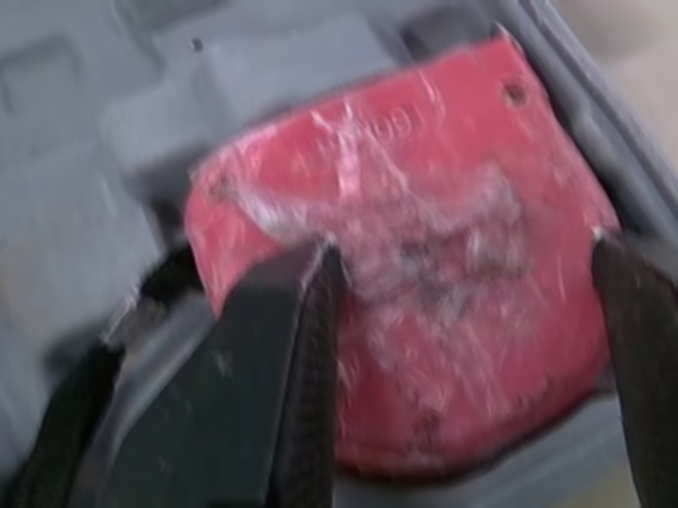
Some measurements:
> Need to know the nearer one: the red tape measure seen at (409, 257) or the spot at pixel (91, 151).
red tape measure seen at (409, 257)
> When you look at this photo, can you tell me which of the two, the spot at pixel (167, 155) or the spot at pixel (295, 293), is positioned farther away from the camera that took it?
spot at pixel (167, 155)
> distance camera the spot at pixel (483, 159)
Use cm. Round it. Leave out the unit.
11
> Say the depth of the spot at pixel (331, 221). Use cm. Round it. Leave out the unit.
11
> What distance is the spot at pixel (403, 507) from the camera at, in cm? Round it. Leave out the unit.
10
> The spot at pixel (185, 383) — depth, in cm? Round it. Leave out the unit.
7
